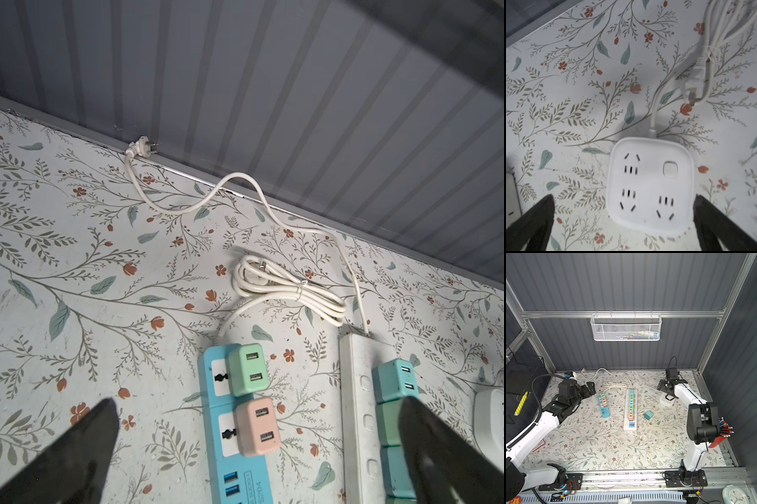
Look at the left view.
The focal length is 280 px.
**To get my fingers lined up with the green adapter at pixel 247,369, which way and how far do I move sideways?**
Left: 0.8 centimeters.

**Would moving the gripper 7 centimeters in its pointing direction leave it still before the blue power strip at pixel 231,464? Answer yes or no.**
Yes.

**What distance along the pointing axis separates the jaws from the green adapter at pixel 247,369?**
13.4 centimeters.

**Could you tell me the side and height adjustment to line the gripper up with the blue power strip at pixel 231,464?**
Left: 2.4 centimeters, down: 19.9 centimeters.

